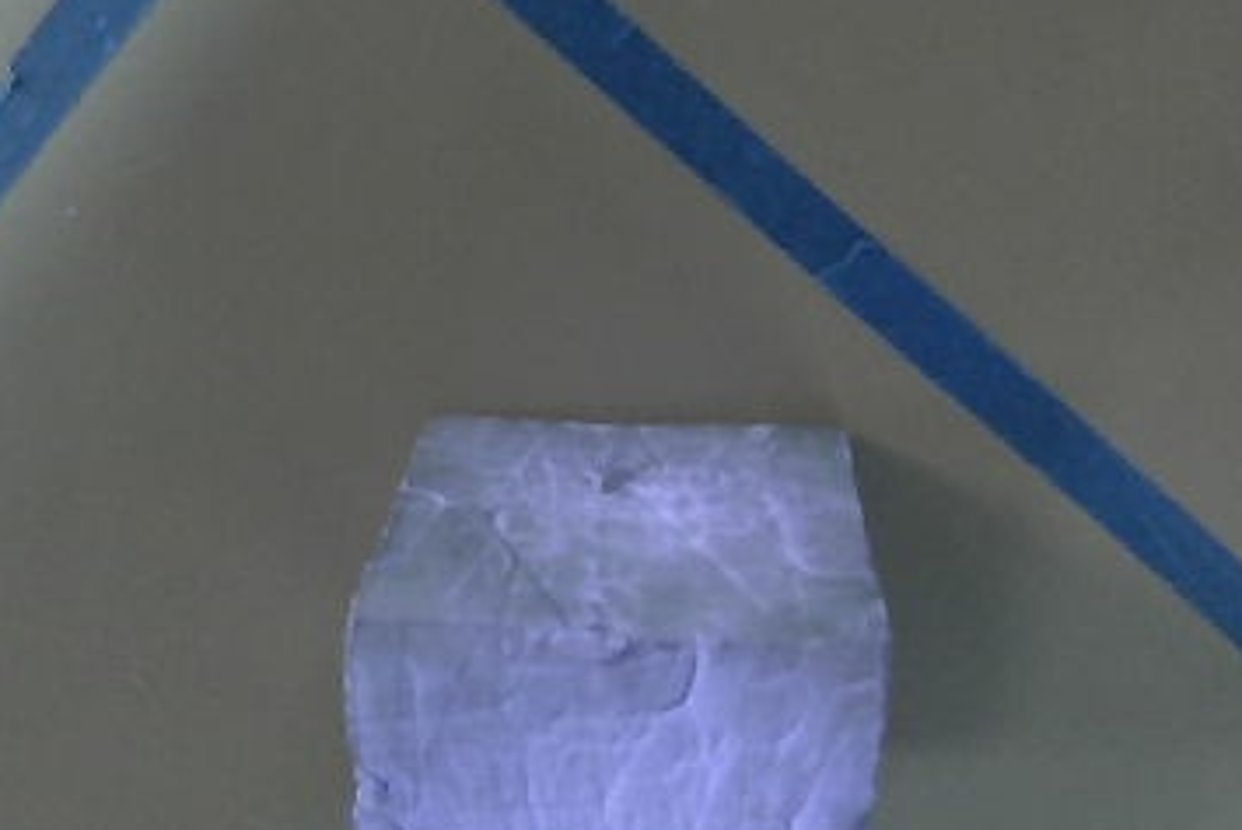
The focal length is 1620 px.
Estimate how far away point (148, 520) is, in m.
0.248
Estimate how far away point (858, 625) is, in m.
0.184
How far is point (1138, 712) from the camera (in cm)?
25.2
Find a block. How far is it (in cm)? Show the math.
Location: (621, 653)
Edge pixels: (349, 717), (880, 733)
Span in pixels = √((880 − 349)² + (733 − 717)²) = 531 px
True span ≈ 6.1 cm
Distance = focal length × true span ÷ span in pixels = 1620 × 6.1 ÷ 531 = 18.6 cm
